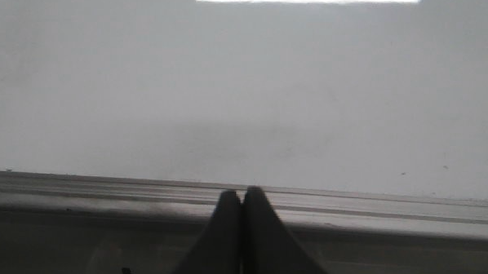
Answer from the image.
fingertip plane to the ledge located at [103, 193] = 8.4 cm
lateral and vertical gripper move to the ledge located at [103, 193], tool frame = left: 7.3 cm, then down: 4.3 cm
